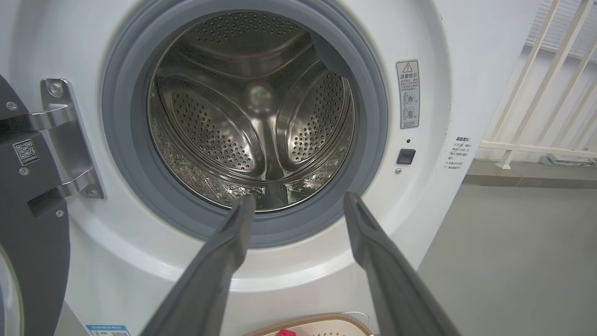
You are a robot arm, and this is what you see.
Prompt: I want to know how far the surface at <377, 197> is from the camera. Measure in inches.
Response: I'd estimate 13.3 in.

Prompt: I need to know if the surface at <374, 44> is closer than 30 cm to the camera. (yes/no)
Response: yes

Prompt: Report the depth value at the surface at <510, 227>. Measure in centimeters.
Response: Roughly 113.1 cm.

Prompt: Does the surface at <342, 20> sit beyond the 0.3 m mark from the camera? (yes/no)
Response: no

